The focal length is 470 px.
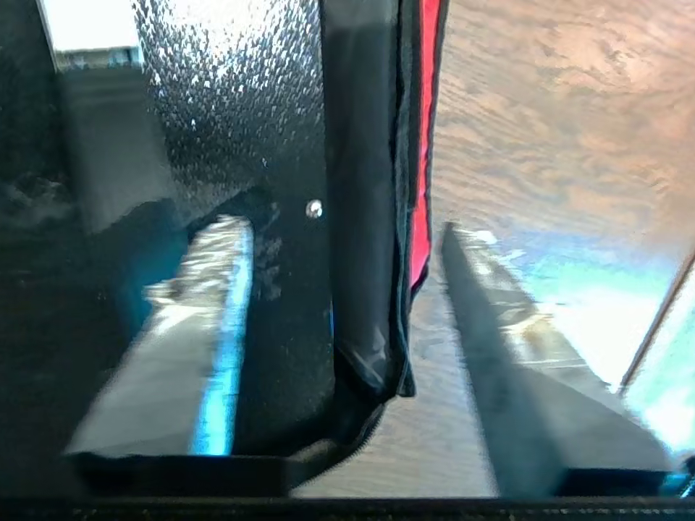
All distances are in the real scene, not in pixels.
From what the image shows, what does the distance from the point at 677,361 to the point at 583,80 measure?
0.518 metres

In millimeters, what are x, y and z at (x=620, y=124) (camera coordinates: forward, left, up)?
(481, -264, 133)

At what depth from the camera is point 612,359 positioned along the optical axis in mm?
640

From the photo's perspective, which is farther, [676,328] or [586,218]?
[676,328]

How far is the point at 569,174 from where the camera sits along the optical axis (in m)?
0.473

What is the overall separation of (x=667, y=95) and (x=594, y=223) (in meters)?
0.143

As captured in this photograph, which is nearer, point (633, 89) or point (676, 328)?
point (633, 89)

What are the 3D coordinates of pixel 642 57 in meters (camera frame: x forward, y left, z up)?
(0.463, -0.274, 0.190)

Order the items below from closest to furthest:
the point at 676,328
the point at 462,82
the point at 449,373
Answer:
the point at 462,82 < the point at 449,373 < the point at 676,328

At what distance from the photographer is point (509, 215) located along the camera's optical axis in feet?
1.490

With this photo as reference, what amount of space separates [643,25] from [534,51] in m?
0.130

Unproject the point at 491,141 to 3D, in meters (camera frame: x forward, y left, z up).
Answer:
(0.412, -0.121, 0.102)

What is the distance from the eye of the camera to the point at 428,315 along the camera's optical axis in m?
0.449

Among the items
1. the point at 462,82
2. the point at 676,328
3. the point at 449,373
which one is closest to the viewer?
the point at 462,82

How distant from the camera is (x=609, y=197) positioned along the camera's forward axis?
515 mm

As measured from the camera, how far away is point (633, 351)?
26.03 inches

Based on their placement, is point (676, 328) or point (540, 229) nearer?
point (540, 229)

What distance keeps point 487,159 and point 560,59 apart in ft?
0.341

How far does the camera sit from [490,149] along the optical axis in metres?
0.414

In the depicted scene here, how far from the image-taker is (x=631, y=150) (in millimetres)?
504

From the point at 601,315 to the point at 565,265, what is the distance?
116 mm

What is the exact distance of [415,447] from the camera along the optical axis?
0.512m

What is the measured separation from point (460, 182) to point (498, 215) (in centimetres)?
6.0
